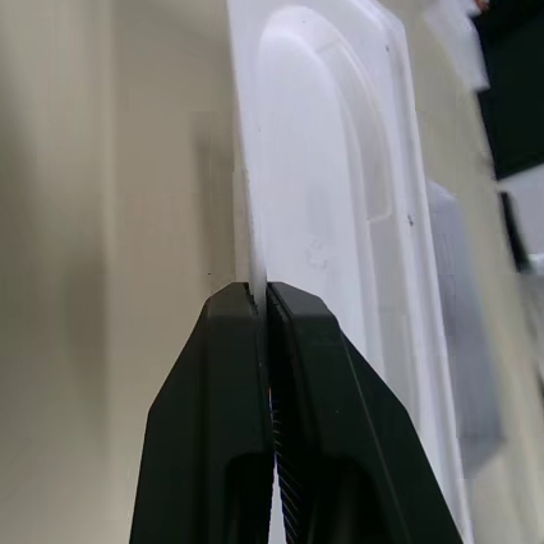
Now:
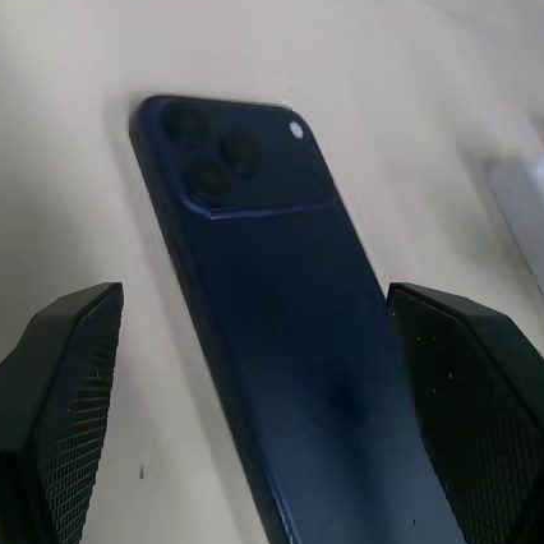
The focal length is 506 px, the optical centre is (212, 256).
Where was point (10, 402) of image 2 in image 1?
on the gripper
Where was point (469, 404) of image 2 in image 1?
on the gripper
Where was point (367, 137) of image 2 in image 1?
[29, 112]
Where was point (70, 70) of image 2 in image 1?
out of view
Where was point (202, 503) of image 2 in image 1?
out of view
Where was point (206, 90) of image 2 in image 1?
out of view
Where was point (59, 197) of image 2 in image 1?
out of view
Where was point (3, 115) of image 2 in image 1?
out of view
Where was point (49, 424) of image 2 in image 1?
on the gripper
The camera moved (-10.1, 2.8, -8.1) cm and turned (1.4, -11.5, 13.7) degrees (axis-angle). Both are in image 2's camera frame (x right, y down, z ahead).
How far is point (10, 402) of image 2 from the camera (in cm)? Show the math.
In image 1: it moves with the camera, so can't triangulate
Depth by eye ≈ 6.2 cm
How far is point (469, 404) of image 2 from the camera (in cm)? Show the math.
In image 1: it moves with the camera, so can't triangulate
Depth by eye ≈ 7.3 cm
